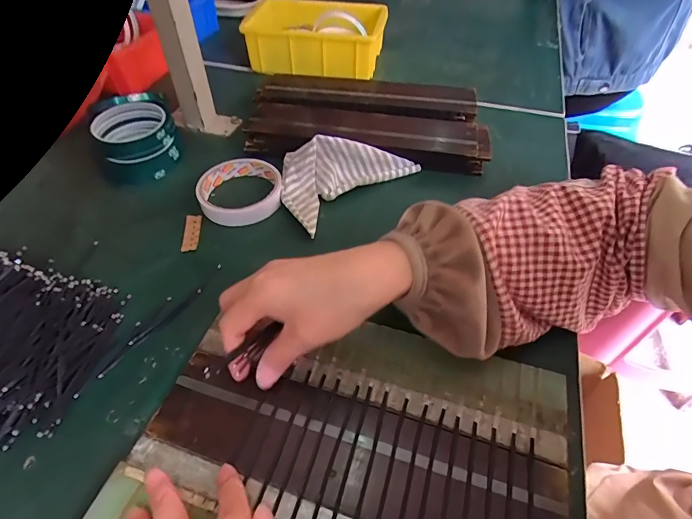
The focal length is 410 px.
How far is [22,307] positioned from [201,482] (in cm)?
19.4

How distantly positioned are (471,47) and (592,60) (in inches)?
28.33

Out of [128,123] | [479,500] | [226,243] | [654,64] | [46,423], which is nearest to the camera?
[479,500]

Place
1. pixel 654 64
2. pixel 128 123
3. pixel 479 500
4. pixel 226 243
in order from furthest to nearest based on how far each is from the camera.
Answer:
pixel 654 64
pixel 128 123
pixel 226 243
pixel 479 500

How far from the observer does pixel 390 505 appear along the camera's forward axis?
0.809 feet

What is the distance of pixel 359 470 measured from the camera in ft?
0.851

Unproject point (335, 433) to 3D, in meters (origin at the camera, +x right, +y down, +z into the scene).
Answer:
(-0.007, 0.117, 0.275)

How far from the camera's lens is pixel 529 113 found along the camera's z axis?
0.562 meters

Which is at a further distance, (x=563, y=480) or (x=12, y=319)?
(x=12, y=319)

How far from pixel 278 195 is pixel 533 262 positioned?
258 millimetres

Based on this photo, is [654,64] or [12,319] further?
[654,64]

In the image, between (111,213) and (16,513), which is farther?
(111,213)

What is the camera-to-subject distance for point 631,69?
1.023 metres

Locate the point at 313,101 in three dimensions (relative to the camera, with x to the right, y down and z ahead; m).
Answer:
(-0.042, -0.199, 0.515)

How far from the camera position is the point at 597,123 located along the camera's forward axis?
1168 millimetres

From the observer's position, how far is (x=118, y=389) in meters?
0.303

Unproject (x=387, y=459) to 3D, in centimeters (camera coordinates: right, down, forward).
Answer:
(2.7, 12.9, 26.3)

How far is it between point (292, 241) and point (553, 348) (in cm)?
24.2

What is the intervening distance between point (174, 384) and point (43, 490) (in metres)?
0.096

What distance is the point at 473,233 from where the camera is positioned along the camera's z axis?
0.263m

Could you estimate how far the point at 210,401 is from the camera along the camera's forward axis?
11.43 inches

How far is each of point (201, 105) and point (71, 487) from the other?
413 millimetres

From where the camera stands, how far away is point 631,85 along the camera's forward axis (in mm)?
1082
